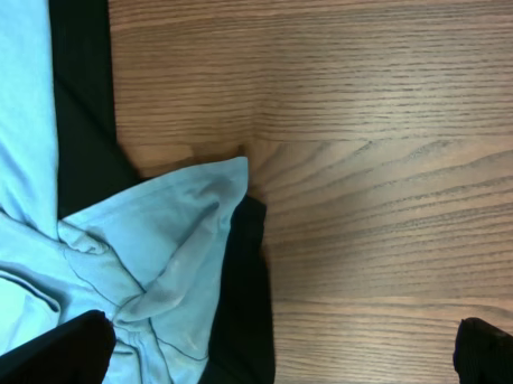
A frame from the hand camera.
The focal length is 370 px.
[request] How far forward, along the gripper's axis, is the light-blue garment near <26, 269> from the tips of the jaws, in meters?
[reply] Approx. 0.158 meters.
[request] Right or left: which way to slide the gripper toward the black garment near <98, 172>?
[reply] Left.
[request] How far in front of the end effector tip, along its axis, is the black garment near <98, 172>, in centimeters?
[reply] Approx. 17.9 centimeters.
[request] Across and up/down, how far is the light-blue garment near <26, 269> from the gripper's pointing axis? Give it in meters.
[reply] Left 0.201 meters / down 0.098 meters.
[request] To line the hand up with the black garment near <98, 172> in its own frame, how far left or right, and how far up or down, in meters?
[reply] Left 0.137 meters / down 0.026 meters.
